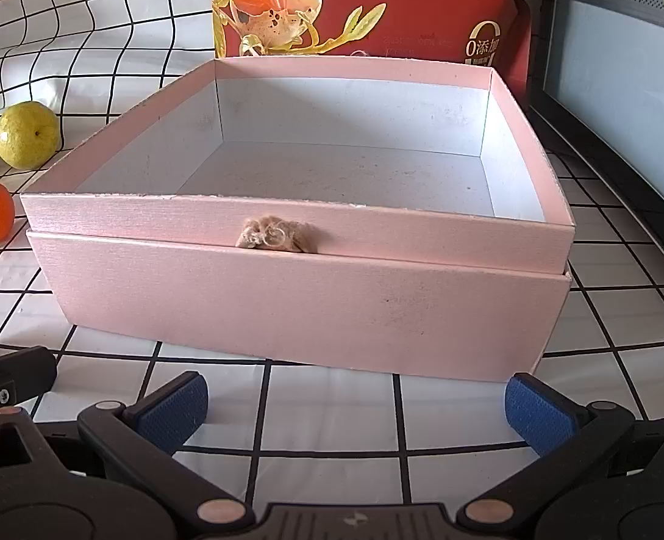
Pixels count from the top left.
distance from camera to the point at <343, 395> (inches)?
The camera is 6.2 in from the point at <343, 395>.

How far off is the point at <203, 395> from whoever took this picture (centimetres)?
That's 13.5 cm.

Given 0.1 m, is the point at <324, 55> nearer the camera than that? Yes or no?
no

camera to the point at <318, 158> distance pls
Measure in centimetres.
Depth: 29.9 cm.

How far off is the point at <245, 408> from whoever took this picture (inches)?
The camera is 6.0 in from the point at <245, 408>.

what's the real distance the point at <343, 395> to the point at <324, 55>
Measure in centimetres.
It comes to 23.7 cm.

